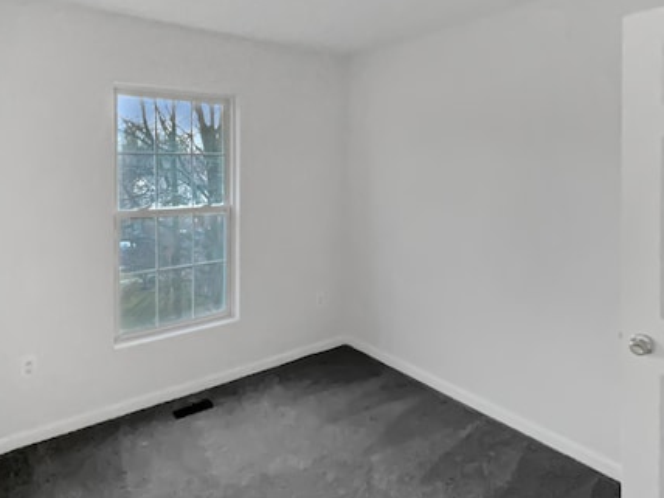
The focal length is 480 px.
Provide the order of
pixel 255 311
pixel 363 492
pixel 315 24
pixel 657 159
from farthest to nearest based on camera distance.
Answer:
pixel 255 311 → pixel 315 24 → pixel 363 492 → pixel 657 159

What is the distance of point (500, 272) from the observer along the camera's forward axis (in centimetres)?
284

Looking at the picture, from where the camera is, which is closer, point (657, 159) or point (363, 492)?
point (657, 159)

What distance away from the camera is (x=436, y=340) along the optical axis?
129 inches

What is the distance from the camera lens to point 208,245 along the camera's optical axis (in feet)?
10.6

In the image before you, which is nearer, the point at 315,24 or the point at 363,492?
the point at 363,492

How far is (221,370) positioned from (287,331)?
23.2 inches

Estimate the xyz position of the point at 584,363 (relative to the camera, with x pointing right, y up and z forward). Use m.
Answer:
(1.25, -0.57, 2.51)

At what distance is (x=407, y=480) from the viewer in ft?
7.76

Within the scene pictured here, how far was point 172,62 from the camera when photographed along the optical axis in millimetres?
2805

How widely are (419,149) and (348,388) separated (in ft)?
5.50

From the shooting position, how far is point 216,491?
7.36 feet

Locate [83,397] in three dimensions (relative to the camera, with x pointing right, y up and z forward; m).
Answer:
(-1.44, -0.85, 2.72)

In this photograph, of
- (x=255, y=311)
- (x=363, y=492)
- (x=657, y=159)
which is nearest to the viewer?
(x=657, y=159)

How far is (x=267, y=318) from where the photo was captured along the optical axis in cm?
351

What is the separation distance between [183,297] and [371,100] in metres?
1.96

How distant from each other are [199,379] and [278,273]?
0.91 metres

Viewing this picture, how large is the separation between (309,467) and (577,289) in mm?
1614

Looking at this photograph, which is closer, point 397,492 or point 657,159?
point 657,159

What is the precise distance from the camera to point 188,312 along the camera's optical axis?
3.19 metres

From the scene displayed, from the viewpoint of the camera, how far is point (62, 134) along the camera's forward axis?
2.45m

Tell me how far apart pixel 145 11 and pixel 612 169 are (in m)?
2.53

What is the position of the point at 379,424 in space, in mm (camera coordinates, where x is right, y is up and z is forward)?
(266, -1009, 2857)
